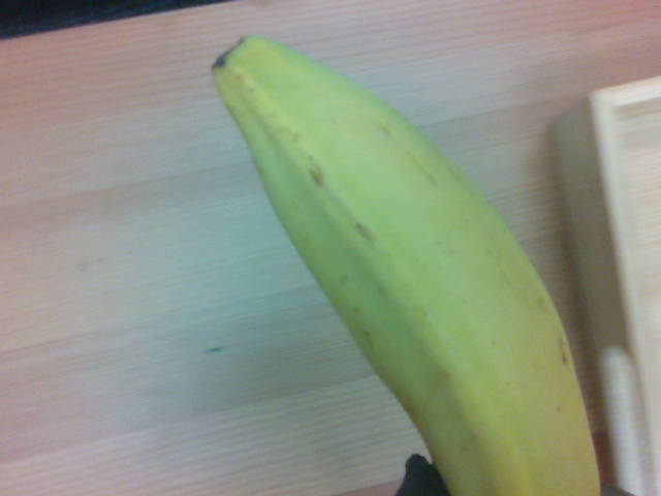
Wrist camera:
Q1. Range to the spot at column 338, row 411 (inches)?
A1. The spot at column 338, row 411 sits about 10.0 inches away.

Q2. What is the depth value of the spot at column 497, row 186 (inches)?
A2. About 10.5 inches.

Q3. what depth is the spot at column 438, row 101 at
(in inches)
A3. Roughly 10.5 inches.

Q4. How far away does the spot at column 192, row 254 sit from the point where this was shot (inches)?
A4. The depth is 10.0 inches.

Q5. From this vantage point, how far off is the spot at column 223, row 24 (inches)?
A5. Close to 10.3 inches.

